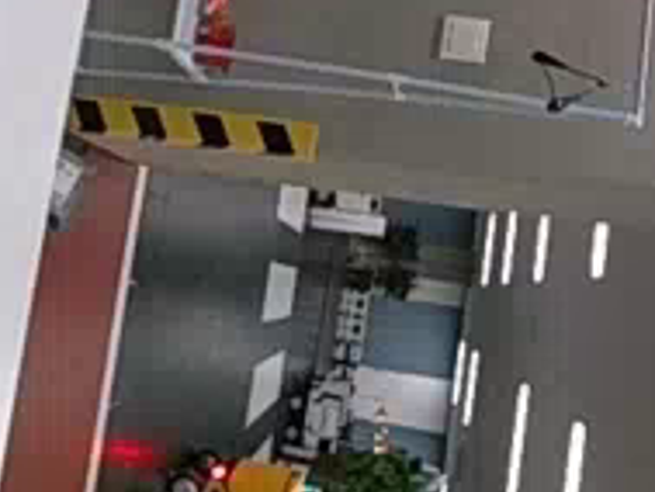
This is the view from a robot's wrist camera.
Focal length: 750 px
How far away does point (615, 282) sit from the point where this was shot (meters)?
5.877
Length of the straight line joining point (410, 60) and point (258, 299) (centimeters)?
454.2
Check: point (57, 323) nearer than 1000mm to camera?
no
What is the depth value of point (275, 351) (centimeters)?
772.4
